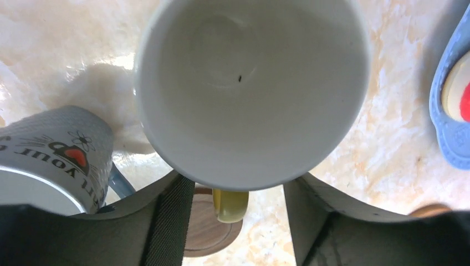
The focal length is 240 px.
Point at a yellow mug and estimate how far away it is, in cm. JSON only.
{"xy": [251, 83], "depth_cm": 14.3}
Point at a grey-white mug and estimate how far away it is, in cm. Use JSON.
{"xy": [50, 160], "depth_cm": 10.3}
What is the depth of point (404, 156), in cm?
25.2
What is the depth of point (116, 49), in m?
0.156
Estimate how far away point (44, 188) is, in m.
0.097
